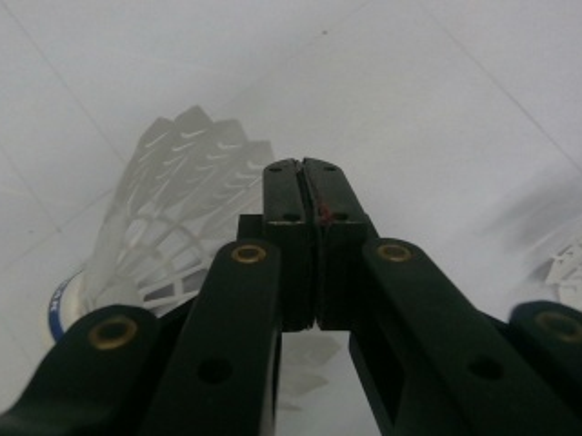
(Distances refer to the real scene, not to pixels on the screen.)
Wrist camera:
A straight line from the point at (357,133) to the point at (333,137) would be 0.3 inches long.
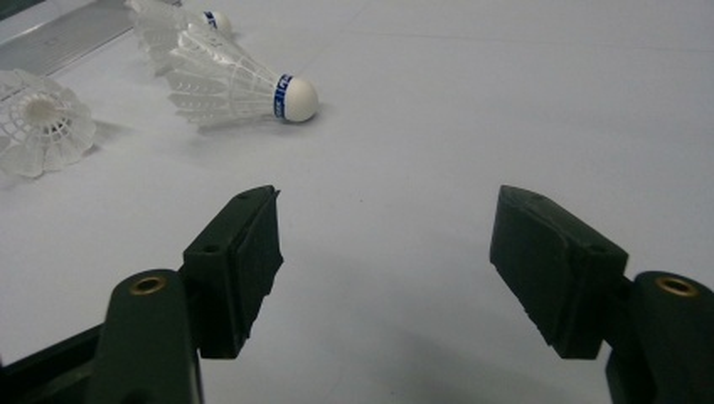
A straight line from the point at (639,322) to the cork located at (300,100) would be 7.6 inches long.
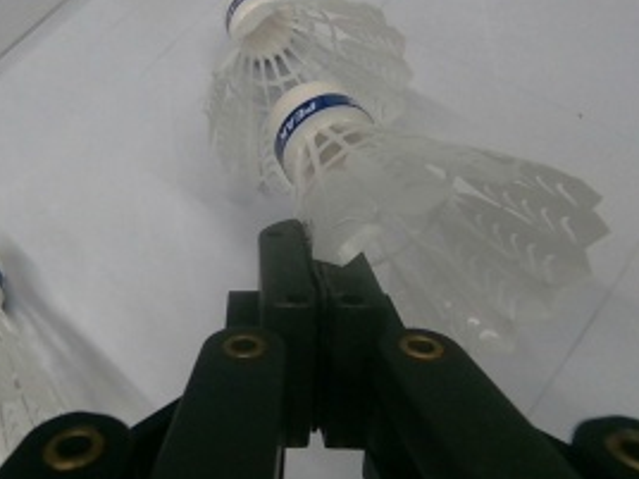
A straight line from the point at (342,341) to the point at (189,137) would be 5.3 inches long.
